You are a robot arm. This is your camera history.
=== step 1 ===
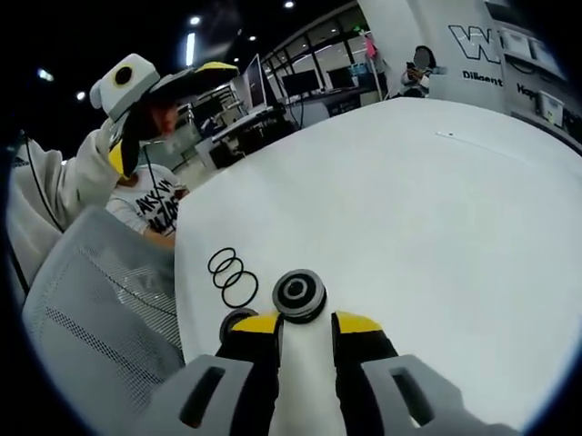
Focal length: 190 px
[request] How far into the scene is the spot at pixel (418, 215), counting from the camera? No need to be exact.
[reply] around 177 mm
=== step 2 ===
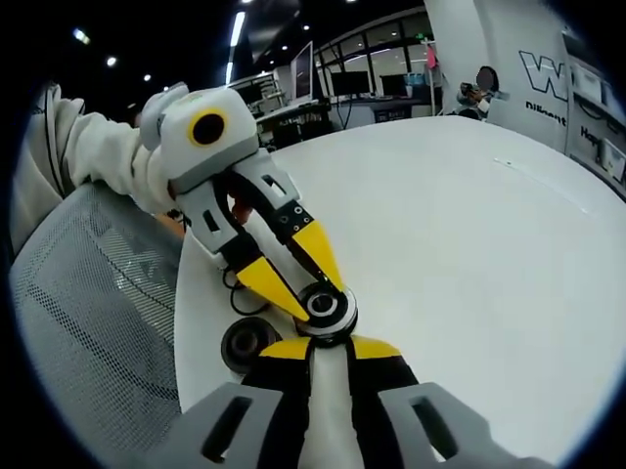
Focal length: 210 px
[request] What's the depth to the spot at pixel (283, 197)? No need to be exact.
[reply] around 141 mm
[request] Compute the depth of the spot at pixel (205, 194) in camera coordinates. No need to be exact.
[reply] around 134 mm
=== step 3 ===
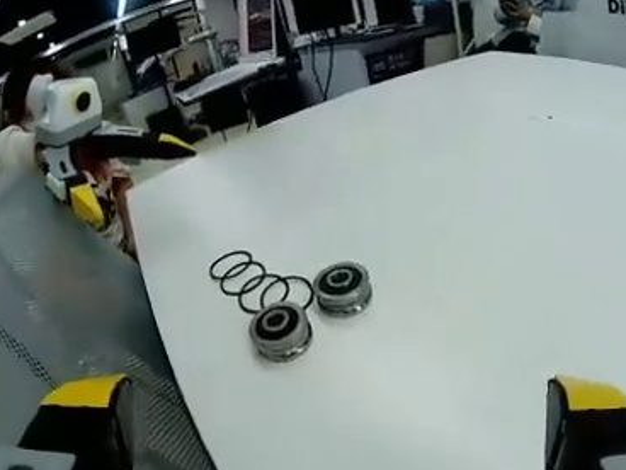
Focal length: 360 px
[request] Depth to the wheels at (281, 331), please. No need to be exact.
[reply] around 229 mm
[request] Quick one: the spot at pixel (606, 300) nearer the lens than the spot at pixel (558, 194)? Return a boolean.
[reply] true
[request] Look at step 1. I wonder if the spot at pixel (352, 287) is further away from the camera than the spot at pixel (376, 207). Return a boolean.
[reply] false
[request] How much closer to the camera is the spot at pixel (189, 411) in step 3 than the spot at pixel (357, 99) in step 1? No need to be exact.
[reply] 1667 mm
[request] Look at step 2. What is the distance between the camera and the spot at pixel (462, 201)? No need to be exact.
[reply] around 208 mm
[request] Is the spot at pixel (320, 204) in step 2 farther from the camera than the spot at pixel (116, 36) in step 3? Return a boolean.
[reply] false
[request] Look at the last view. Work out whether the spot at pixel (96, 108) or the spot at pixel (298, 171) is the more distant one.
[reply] the spot at pixel (298, 171)
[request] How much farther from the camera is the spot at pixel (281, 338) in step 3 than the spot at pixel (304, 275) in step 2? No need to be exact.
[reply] 52 mm
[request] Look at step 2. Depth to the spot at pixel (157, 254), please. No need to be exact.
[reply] around 218 mm
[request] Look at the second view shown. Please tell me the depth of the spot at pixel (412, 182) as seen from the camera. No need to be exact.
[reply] around 261 mm
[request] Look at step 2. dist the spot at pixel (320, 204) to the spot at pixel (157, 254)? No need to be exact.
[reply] around 238 mm
